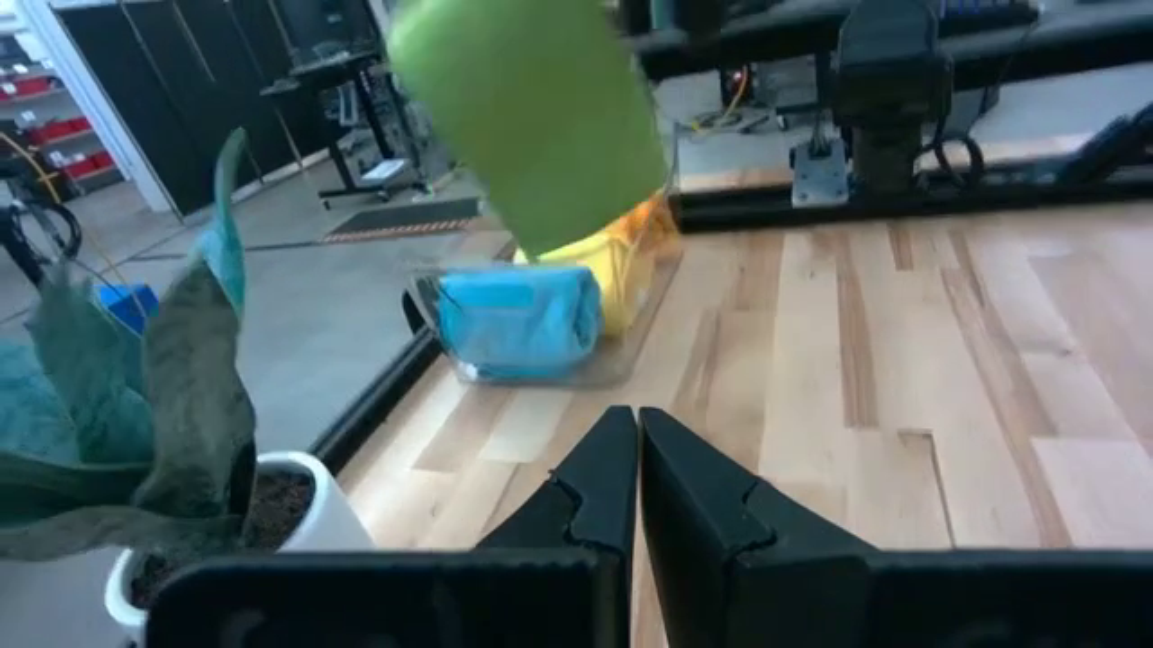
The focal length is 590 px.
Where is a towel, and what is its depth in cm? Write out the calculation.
Position in the image: (517, 315)
Opposite edges: (440, 327), (601, 319)
Span in pixels = sqrt((601 - 440)^2 + (327 - 319)^2) = 161 px
Real span: about 11.7 cm
Depth = focal length * real span / span in pixels = 590 * 11.7 / 161 = 42.9 cm
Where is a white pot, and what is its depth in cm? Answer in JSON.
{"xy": [330, 531], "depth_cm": 26.7}
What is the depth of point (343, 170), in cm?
426.9
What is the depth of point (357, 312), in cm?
264.6
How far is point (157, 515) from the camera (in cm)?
21.3
